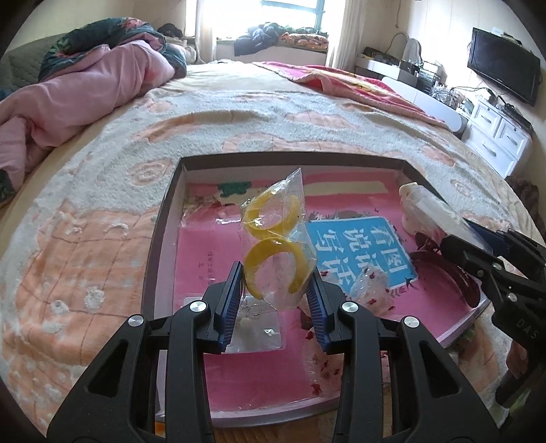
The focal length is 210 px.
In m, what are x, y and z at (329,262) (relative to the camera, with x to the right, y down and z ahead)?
(0.046, 0.037, 0.165)

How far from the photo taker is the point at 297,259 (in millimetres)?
105

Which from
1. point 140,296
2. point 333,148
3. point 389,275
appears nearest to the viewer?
point 140,296

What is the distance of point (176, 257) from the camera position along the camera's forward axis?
15.6cm

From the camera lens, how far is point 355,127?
1.349 feet

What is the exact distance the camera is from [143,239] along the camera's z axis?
0.562ft

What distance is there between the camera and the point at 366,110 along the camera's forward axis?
50.8cm

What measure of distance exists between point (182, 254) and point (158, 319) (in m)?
0.094

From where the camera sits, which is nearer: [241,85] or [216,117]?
[216,117]

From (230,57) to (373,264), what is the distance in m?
2.668

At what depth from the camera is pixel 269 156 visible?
22.3 centimetres

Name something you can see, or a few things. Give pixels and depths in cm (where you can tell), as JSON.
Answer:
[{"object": "shallow box", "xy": [160, 239], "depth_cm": 13.5}, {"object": "flat clear packet", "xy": [259, 320]}, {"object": "bed", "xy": [239, 112], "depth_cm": 37.2}]

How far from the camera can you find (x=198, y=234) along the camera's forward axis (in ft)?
0.575

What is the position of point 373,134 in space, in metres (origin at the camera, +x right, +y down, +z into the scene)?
(0.227, -0.186, 0.407)

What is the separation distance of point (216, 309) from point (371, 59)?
3001 mm

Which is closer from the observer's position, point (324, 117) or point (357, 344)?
point (357, 344)

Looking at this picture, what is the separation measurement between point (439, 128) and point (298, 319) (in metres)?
1.010

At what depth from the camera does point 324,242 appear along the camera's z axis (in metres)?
0.179
